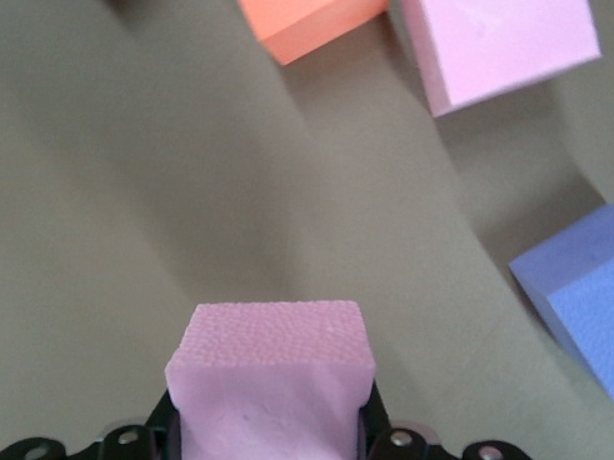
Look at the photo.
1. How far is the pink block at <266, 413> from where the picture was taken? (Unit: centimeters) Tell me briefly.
Along the camera's viewing axis, the pink block at <266, 413> is 12.9 cm out.
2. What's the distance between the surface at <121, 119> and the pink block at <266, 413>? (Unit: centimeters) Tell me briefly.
The distance from the surface at <121, 119> to the pink block at <266, 413> is 21.0 cm.
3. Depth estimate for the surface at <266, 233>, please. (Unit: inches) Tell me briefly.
In this image, the depth of the surface at <266, 233> is roughly 11.0 in.
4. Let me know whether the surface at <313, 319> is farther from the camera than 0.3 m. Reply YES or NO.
NO
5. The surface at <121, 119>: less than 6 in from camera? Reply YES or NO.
NO
